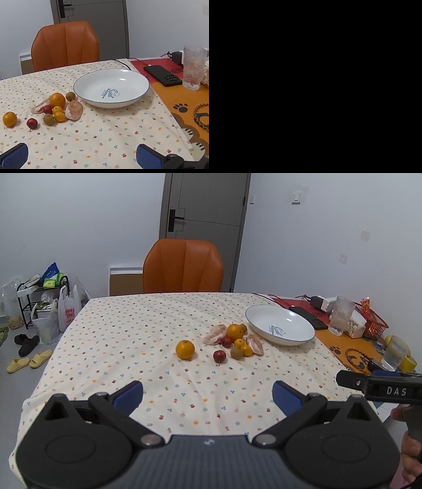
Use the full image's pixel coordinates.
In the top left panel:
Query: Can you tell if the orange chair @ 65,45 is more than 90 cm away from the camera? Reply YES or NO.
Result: YES.
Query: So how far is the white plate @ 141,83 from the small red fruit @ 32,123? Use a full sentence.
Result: As the crow flies, the white plate @ 141,83 to the small red fruit @ 32,123 is 31.3 cm.
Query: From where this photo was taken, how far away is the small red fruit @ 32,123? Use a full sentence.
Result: The range from the camera to the small red fruit @ 32,123 is 35.8 cm.
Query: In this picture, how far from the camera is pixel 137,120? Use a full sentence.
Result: Seen from the camera, pixel 137,120 lies at a depth of 37.5 cm.
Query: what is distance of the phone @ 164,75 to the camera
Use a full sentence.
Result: Judging by eye, the phone @ 164,75 is 56.8 cm from the camera.
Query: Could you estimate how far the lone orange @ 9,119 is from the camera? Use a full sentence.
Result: Relative to the camera, the lone orange @ 9,119 sits at a depth of 36.4 cm.
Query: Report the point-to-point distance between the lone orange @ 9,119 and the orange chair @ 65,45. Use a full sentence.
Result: The distance of the lone orange @ 9,119 from the orange chair @ 65,45 is about 90.6 cm.
